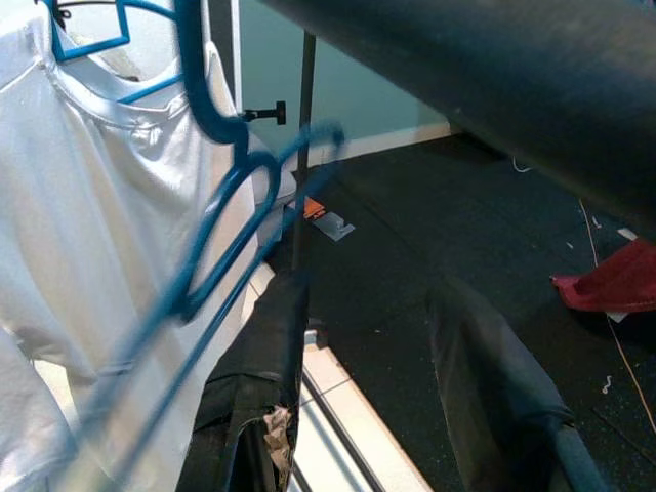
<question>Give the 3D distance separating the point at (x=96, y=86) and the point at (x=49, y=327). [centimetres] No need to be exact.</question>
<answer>20 centimetres</answer>
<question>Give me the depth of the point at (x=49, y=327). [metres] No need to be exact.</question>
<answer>0.35 metres</answer>
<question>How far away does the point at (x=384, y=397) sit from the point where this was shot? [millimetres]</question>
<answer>935 millimetres</answer>
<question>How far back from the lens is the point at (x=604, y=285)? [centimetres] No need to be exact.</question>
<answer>107 centimetres</answer>
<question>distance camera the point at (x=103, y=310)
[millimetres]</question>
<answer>396 millimetres</answer>
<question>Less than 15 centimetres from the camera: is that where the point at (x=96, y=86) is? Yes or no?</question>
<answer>no</answer>
